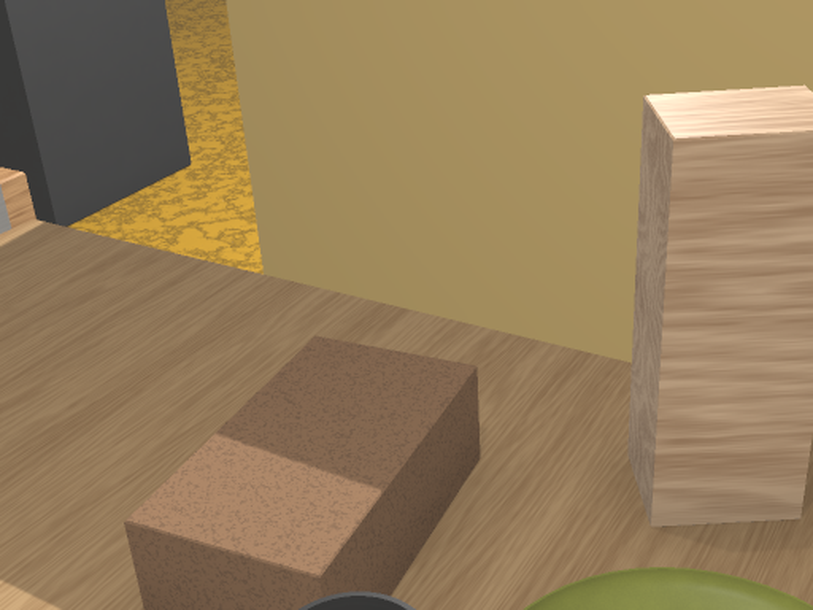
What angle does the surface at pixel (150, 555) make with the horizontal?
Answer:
90°
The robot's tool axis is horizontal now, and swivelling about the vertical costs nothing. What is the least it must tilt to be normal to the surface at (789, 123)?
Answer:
90°
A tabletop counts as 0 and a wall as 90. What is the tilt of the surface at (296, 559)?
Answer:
1°
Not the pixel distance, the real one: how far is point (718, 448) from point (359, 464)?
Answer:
16.7 centimeters
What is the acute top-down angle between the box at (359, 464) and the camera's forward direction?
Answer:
27°
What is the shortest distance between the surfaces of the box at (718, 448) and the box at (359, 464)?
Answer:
7.8 centimeters
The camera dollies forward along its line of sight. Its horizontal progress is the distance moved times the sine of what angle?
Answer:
62°
